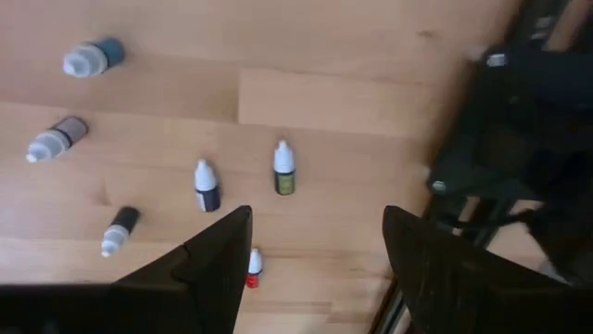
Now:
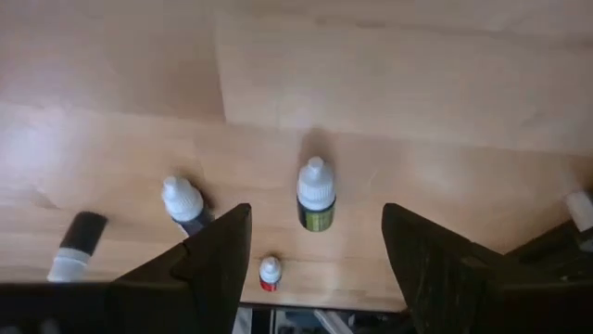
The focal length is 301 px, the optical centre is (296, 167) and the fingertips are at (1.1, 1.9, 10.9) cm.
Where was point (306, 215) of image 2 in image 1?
[278, 180]
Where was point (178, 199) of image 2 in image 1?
[204, 172]
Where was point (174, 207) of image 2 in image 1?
[201, 179]
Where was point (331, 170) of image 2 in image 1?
[291, 149]
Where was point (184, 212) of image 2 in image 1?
[206, 184]
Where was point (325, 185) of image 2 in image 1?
[288, 154]
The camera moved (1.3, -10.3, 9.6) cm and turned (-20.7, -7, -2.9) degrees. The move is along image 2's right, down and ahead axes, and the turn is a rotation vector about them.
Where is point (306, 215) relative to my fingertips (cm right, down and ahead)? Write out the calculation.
In image 1: (278, 180)
Lens distortion: small
Without the rotation = (278, 180) rotated by (20.7, 7, 2.9) degrees = (317, 68)
Parallax in y = 68 - 215 = -147 px
Pixels from centre = 68 - 167 = -99 px
Depth = (focal length * move down - pixels from centre * move ahead) / parallax = (301 * (-10.3) - (-99) * 9.6) / (-147) = (-3100.3 - (-950.4)) / (-147) = -2149.9 / (-147) = 14.6 cm
Right of the camera = (x - centre x) * depth / focal length = (306 - 296) * 14.6 / 301 = 0.5 cm
Down from the camera = (y - centre y) * depth / focal length = (215 - 167) * 14.6 / 301 = 2.3 cm
From the fingertips = (right, down, depth) - fingertips = (0.5, 2.3, 14.6) - (1.1, 1.9, 10.9) = (-0.6, 0.4, 3.7) cm
Would the fingertips close on that exact spot? no
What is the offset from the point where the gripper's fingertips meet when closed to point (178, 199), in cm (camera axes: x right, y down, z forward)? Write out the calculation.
In image 1: (204, 172)
Lens distortion: small
Without the rotation = (204, 172) rotated by (20.7, 7, 2.9) degrees = (241, 56)
Parallax in y = 56 - 199 = -143 px
Pixels from centre = 56 - 167 = -111 px
Depth = (focal length * move down - pixels from centre * move ahead) / parallax = (301 * (-10.3) - (-111) * 9.6) / (-143) = (-3100.3 - (-1065.6)) / (-143) = -2034.7 / (-143) = 14.2 cm
Right of the camera = (x - centre x) * depth / focal length = (178 - 296) * 14.2 / 301 = -5.6 cm
Down from the camera = (y - centre y) * depth / focal length = (199 - 167) * 14.2 / 301 = 1.5 cm
From the fingertips = (right, down, depth) - fingertips = (-5.6, 1.5, 14.2) - (1.1, 1.9, 10.9) = (-6.7, -0.4, 3.3) cm
Would the fingertips close on that exact spot? no
